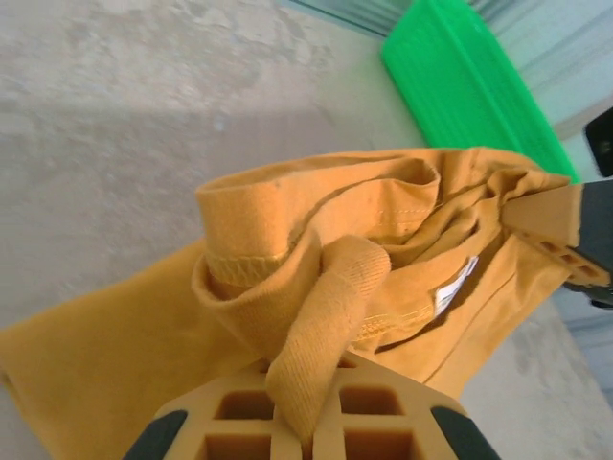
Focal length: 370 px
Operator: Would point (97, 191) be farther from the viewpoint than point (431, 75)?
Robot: No
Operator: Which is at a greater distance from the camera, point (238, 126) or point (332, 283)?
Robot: It would be point (238, 126).
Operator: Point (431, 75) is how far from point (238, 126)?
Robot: It's about 296 millimeters.
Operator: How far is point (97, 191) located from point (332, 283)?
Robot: roughly 167 millimeters
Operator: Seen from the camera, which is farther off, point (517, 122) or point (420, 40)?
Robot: Farther: point (517, 122)
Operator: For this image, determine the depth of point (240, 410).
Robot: Point (240, 410) sits about 72 millimeters away.
